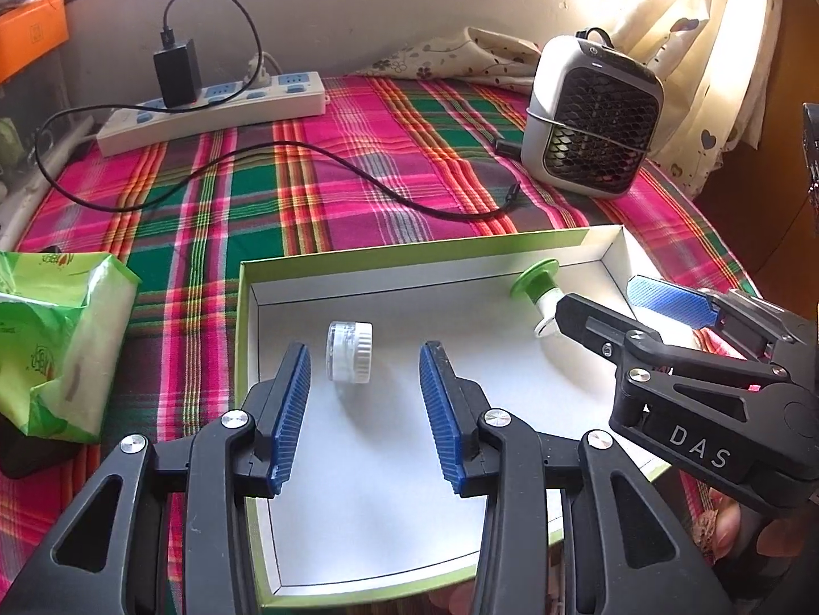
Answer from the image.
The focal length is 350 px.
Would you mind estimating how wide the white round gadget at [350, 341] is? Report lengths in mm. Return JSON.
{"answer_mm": 19}
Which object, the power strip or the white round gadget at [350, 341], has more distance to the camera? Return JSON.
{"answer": "power strip"}
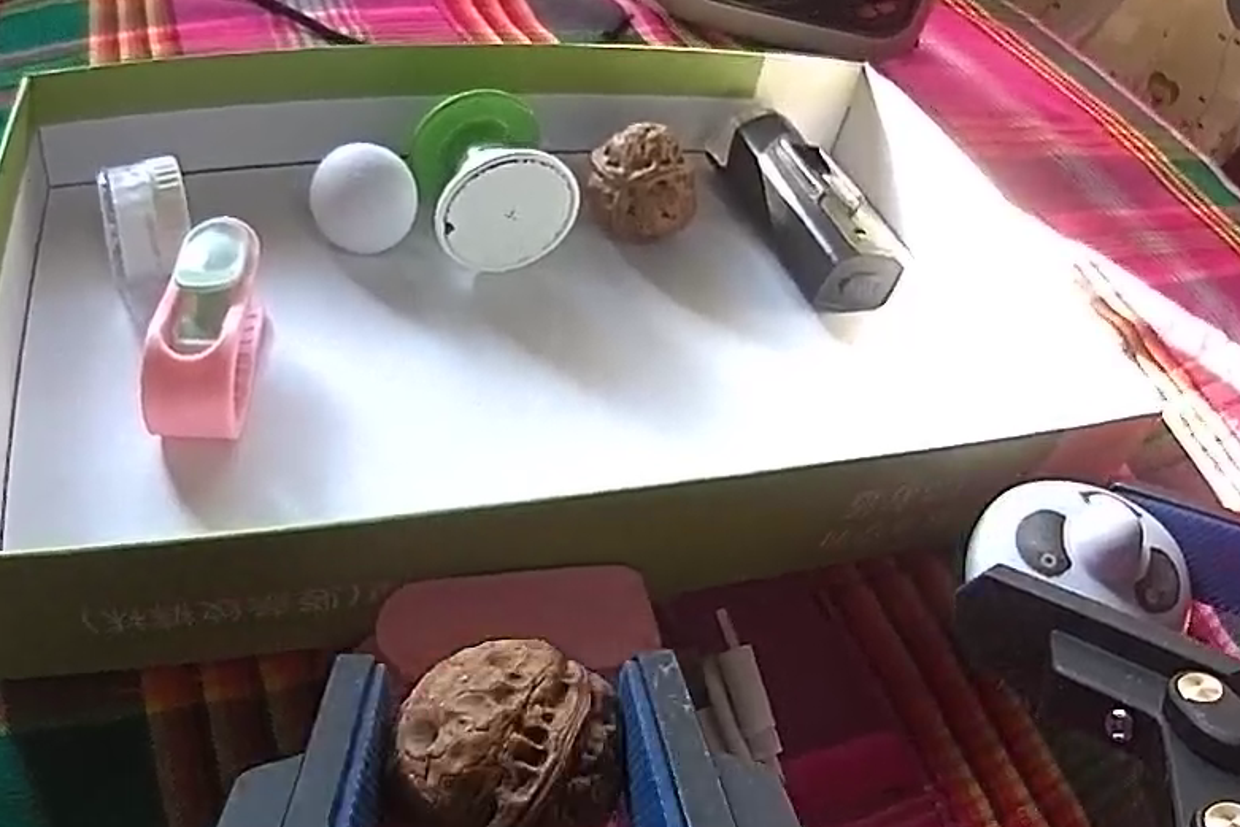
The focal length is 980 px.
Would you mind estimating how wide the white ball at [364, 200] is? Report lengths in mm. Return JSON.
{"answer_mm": 25}
